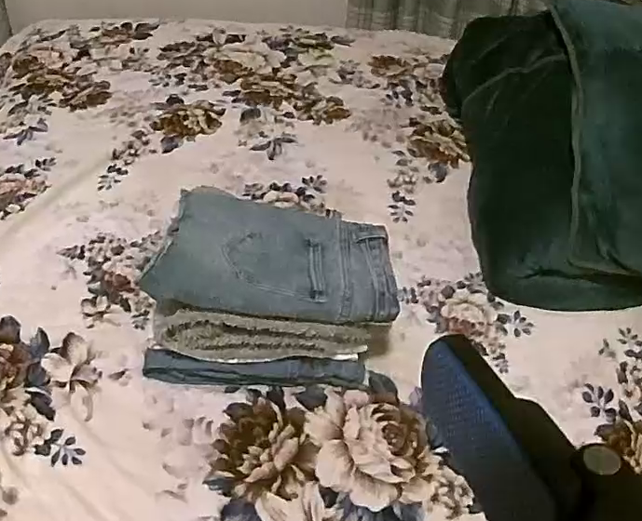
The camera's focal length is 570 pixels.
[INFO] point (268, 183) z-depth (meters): 1.1
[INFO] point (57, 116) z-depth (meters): 1.2
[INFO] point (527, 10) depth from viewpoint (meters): 1.8
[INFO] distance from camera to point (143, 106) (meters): 1.3
